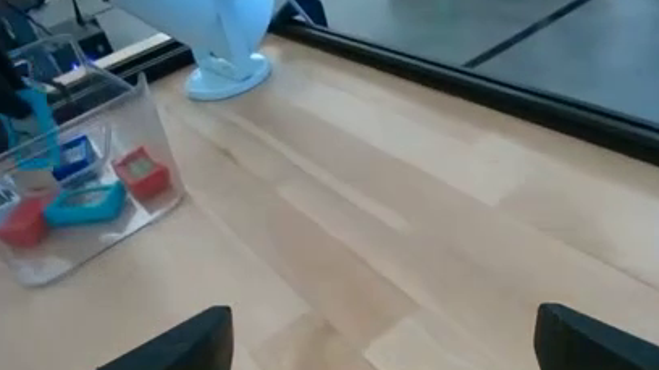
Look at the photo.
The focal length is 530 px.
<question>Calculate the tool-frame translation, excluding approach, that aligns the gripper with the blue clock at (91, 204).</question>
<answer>22.0 cm to the left, then 6.9 cm down</answer>
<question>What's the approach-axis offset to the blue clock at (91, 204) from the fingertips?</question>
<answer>32.1 cm</answer>
